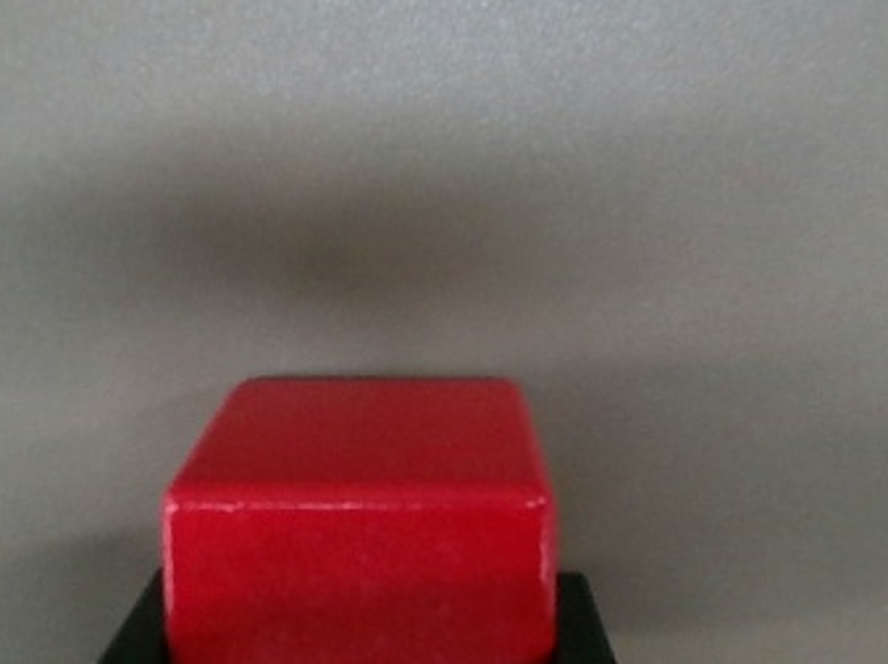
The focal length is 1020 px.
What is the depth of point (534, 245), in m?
0.16
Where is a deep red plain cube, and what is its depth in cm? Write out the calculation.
Position in the image: (358, 523)
Endpoints: (166, 607), (553, 607)
Apparent size = 553 - 166 = 387 px
True size ≈ 4.8 cm
Distance = focal length · true size / apparent size = 1020 · 4.8 / 387 = 12.7 cm
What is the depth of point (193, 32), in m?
0.15
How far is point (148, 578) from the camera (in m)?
0.17
